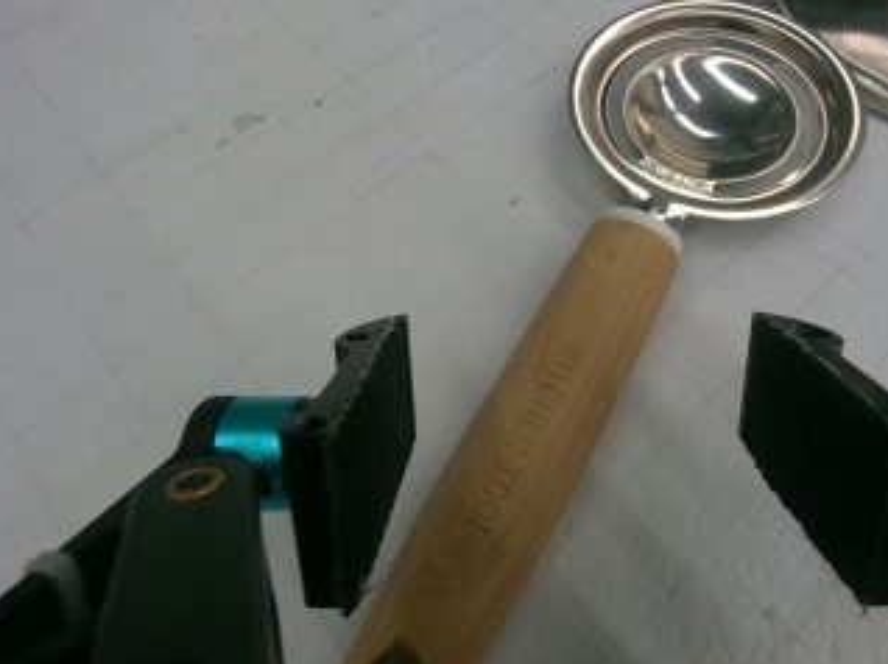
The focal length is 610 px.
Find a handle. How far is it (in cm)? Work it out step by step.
Position in the image: (498, 500)
Edges: (470, 426), (573, 482)
Size in the image = sqrt((573 - 470)**2 + (482 - 426)**2) = 117 px
Actual size ~ 2.1 cm
Distance = focal length * actual size / size in the image = 610 * 2.1 / 117 = 10.9 cm
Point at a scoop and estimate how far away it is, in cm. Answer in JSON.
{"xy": [716, 107], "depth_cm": 15.5}
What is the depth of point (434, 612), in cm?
9.8
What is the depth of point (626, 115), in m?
0.155
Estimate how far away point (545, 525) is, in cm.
10.7
